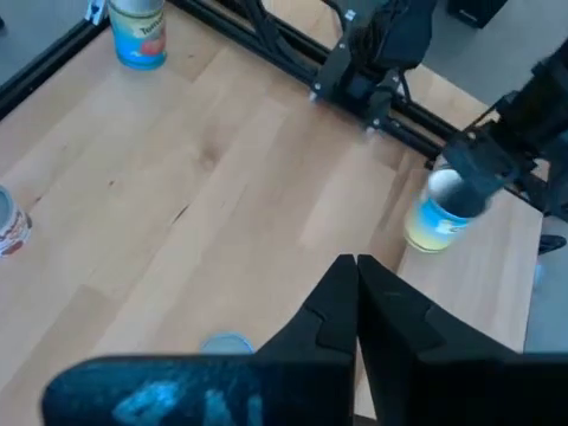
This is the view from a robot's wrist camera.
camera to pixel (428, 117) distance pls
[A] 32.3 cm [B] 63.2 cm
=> [B] 63.2 cm
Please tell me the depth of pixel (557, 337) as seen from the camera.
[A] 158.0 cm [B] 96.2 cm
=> [A] 158.0 cm
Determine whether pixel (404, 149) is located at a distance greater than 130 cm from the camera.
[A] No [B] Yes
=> [A] No
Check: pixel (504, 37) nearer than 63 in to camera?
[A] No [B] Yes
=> [A] No
